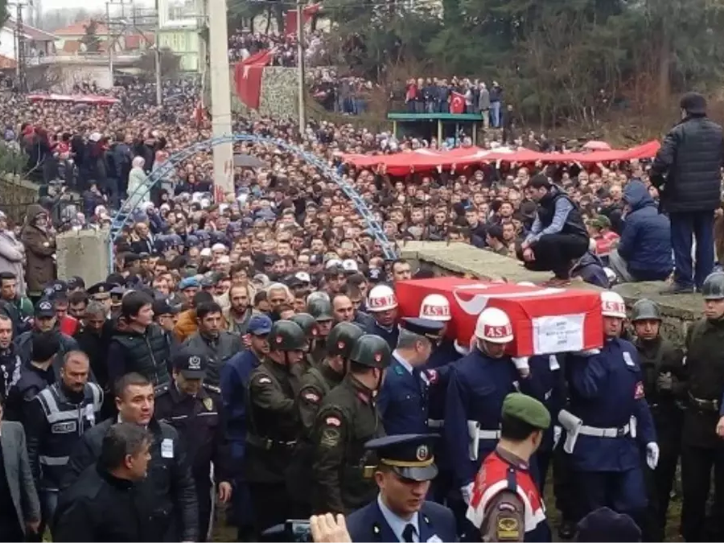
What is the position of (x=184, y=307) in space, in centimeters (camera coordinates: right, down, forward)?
(-148, 30, 1159)

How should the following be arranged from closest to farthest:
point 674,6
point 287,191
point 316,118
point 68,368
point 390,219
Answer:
point 68,368
point 390,219
point 287,191
point 674,6
point 316,118

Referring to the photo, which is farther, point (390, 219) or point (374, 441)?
point (390, 219)

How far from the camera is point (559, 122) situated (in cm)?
4796

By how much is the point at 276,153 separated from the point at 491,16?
54.7 feet

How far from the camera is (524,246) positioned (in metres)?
10.6

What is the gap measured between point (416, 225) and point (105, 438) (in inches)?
599

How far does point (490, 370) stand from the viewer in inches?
308

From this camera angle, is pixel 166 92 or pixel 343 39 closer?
pixel 343 39

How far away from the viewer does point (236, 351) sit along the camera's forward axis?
966 centimetres

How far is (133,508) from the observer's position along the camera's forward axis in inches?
244

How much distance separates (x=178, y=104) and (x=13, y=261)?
51785 millimetres

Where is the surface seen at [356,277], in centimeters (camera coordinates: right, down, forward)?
(-4, 5, 1132)

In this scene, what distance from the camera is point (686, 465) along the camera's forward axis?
8888 millimetres

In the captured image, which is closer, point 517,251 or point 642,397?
point 642,397

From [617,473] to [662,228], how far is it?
3830 millimetres

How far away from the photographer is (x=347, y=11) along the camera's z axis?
55493 millimetres

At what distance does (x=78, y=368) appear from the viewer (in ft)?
26.5

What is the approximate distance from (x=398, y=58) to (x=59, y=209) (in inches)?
1171

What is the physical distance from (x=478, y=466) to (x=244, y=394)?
5.68 feet

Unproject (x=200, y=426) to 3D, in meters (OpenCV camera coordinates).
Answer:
(-1.01, 0.97, 8.69)

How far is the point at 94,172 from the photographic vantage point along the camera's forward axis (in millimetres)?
30159

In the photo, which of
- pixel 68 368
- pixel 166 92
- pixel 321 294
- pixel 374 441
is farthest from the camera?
pixel 166 92
